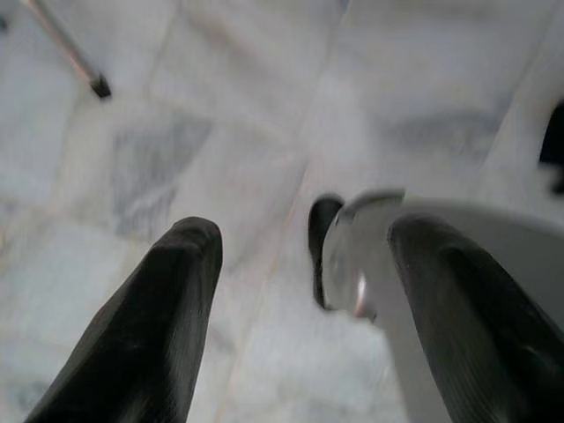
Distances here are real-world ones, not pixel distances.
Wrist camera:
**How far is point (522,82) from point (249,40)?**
Looks like 47.2 centimeters.

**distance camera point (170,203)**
It's 62.2 centimeters away.

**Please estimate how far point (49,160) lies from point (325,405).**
About 65.1 centimeters apart.

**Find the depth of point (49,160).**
The depth is 62.6 centimeters.

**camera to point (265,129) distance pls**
I'd say 61.4 centimeters.

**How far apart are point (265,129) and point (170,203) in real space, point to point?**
Around 20.9 centimeters, point to point.

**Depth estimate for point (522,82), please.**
Roughly 60.8 centimeters from the viewpoint.

